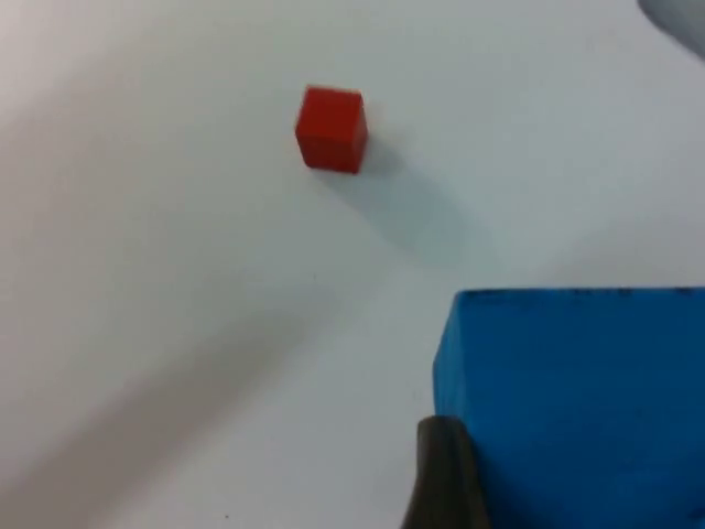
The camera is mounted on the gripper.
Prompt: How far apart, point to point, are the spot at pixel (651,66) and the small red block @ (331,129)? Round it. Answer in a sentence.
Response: The distance is about 17 cm.

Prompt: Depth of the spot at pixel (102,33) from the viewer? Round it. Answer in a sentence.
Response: The depth is 39 cm.

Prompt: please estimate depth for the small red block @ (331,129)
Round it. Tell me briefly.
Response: Maybe 32 cm.

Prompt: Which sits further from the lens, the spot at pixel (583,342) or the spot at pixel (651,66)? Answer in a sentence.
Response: It would be the spot at pixel (651,66).

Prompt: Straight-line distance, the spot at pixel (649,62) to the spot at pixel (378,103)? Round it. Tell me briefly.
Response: Close to 14 cm.

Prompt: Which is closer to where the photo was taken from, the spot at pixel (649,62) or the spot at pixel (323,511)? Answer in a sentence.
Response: The spot at pixel (323,511) is closer to the camera.

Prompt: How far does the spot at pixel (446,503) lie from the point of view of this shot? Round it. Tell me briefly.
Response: 8 cm from the camera.

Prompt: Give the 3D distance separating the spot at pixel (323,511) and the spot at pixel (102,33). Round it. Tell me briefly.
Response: Roughly 30 cm.

